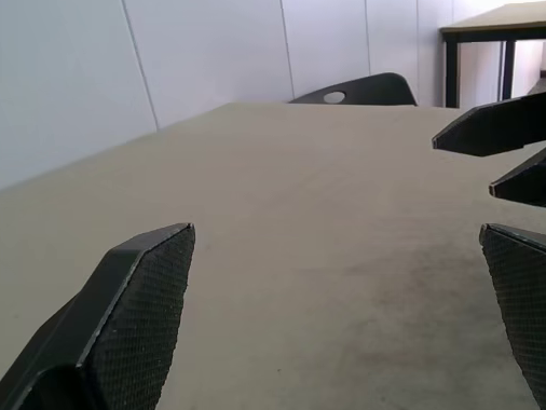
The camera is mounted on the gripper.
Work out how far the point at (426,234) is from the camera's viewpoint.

about 11.3 inches

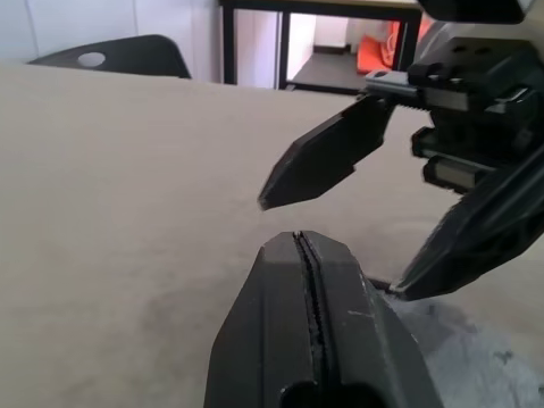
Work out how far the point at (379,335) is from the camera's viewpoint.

about 2.6 inches

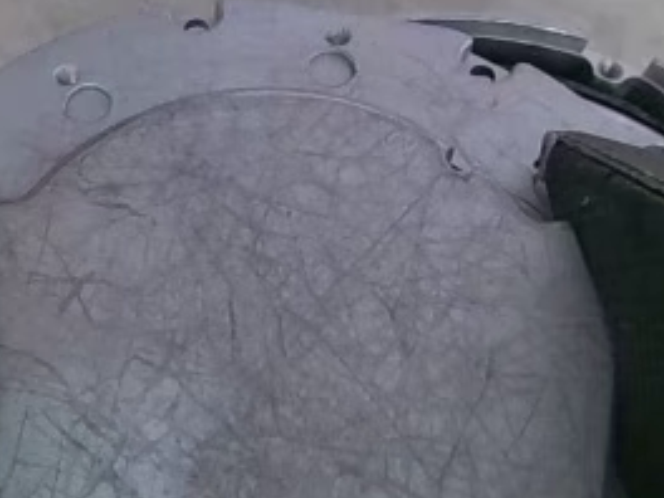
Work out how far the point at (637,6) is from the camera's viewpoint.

about 5.6 inches

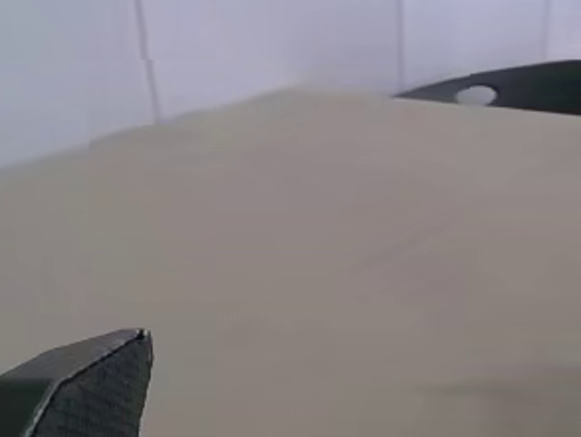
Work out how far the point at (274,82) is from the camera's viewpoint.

about 35.4 inches

